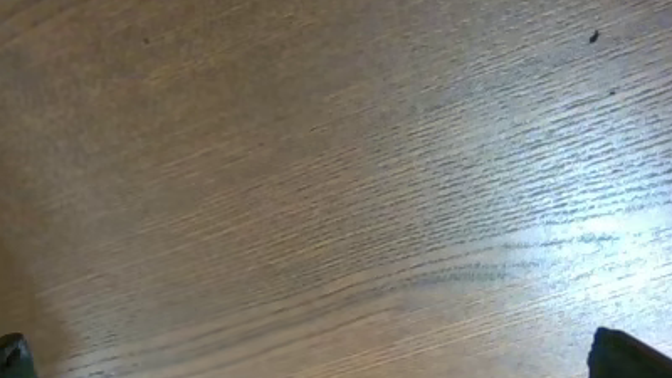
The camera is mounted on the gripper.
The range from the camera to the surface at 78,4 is 0.18 metres.
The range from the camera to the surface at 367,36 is 0.19 metres.
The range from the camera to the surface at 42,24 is 0.18 metres.
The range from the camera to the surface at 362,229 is 0.23 metres.
